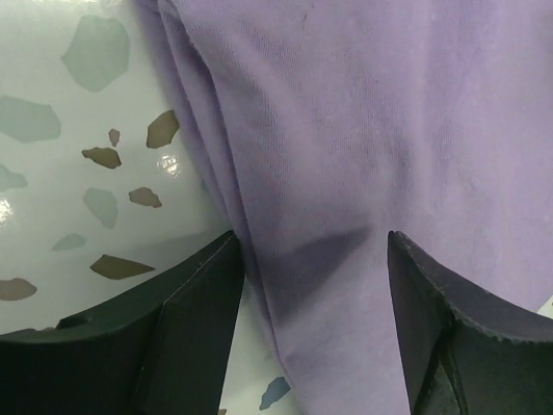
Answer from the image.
Please say distance from gripper finger tip until the purple fabric at (370, 80).
Around 6.1 cm
